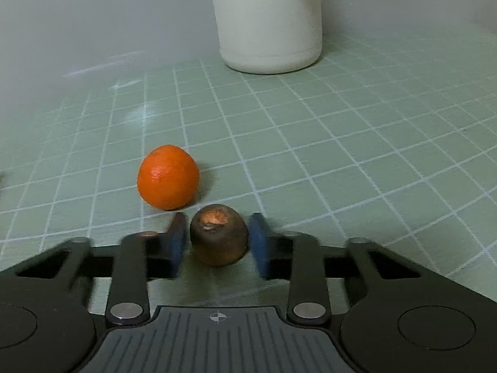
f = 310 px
What's the minimum gripper opening that fits around the orange at pixel [168, 176]? -> 35 millimetres
Given the orange at pixel [168, 176] and the small dark brown fruit, return the one closer to the camera. -> The small dark brown fruit
Length of the straight line joining the orange at pixel [168, 176] and the small dark brown fruit at pixel [219, 235]? -> 50 millimetres
